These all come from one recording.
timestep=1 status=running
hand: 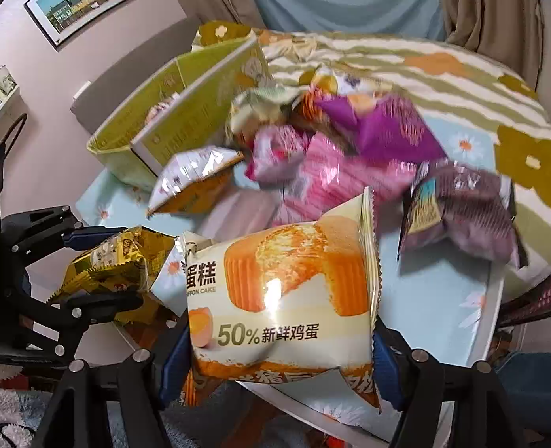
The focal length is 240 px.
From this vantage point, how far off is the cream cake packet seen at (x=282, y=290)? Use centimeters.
7.9

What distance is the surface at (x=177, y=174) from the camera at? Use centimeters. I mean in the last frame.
24.5

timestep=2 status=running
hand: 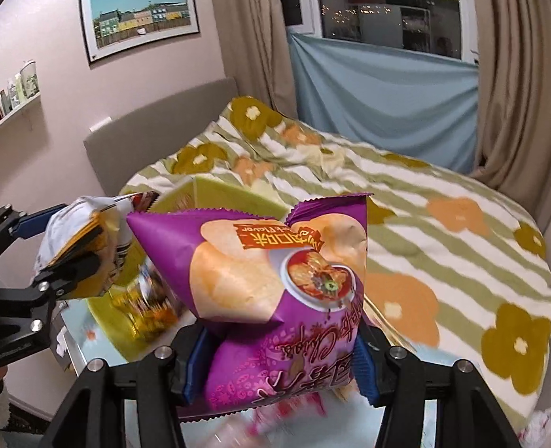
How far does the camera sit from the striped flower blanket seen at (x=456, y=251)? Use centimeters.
61.2

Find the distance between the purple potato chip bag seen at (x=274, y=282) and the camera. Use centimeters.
8.3

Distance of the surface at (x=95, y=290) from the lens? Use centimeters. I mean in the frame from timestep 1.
13.7

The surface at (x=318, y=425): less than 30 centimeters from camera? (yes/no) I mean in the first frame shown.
Yes

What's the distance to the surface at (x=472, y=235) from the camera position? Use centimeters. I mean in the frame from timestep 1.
14.2

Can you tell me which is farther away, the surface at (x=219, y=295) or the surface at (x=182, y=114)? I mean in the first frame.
surface at (x=182, y=114)

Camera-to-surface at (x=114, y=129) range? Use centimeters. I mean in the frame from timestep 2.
100.8

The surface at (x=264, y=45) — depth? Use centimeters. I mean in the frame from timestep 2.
117.6

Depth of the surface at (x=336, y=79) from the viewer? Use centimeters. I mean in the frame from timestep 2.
129.5

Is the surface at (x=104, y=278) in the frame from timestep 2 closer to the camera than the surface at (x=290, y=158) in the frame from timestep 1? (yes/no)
Yes

